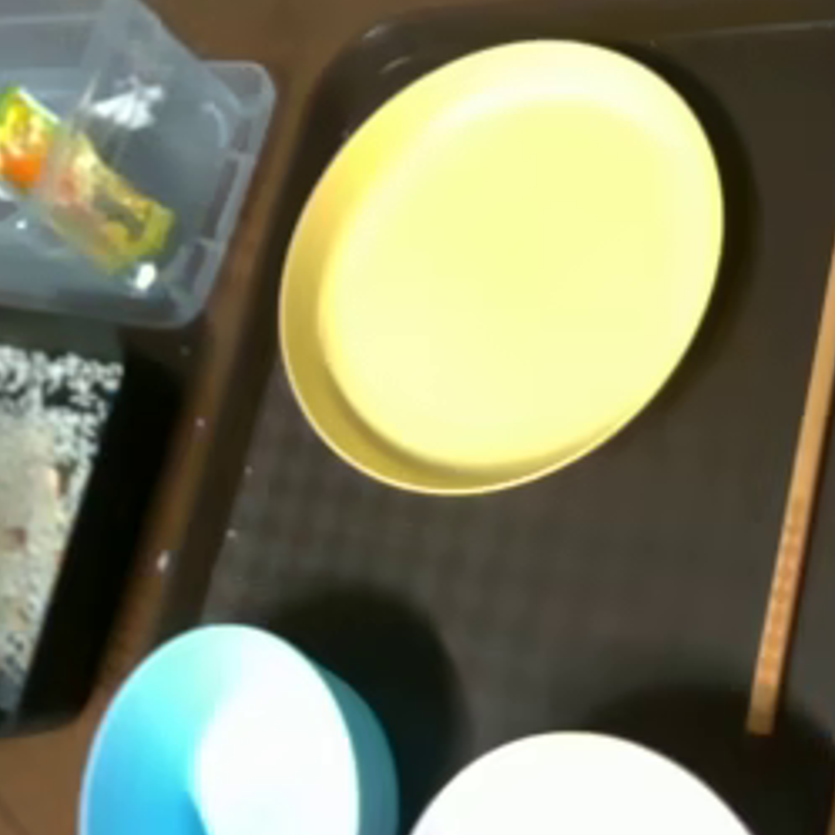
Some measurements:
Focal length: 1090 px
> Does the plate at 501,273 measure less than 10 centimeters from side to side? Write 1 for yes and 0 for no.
0
